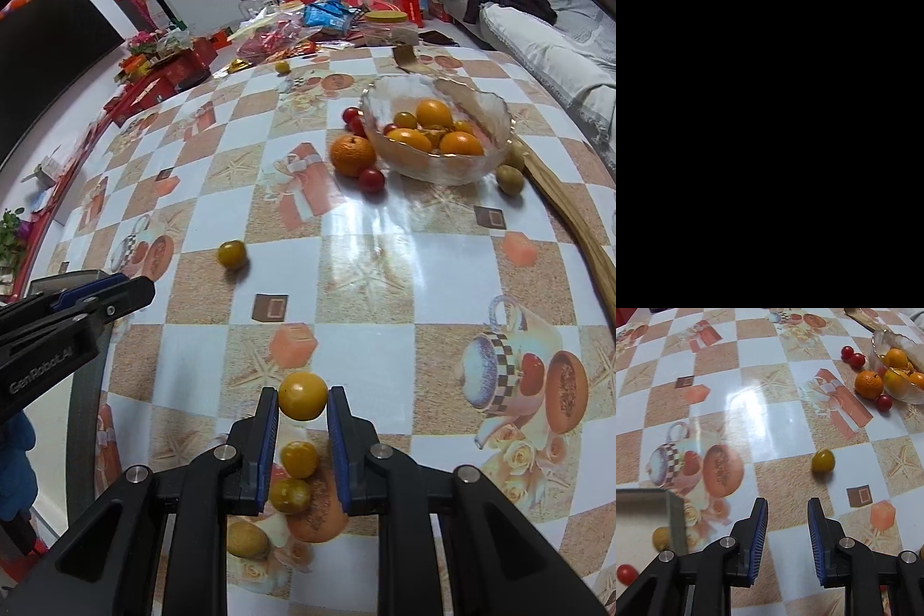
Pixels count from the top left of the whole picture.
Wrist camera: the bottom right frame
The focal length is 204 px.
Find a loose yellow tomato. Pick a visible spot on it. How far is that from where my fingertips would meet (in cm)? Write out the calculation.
Where the fingertips would meet: at (787, 504), depth ≈ 13.1 cm
Loose yellow tomato: at (823, 461), depth ≈ 17.9 cm
Ahead = object depth - fingertip depth = 17.9 - 13.1 = 4.8 cm
Right of the fingertips ≈ 3.2 cm
Down from the fingertips ≈ -2.6 cm
Straight-line distance = √(ahead² + right² + down²) = √(4.8² + 3.2² + (-2.6)²) = 6.3 cm
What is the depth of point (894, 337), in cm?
25.1
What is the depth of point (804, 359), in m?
0.258
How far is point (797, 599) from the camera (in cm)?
14.2
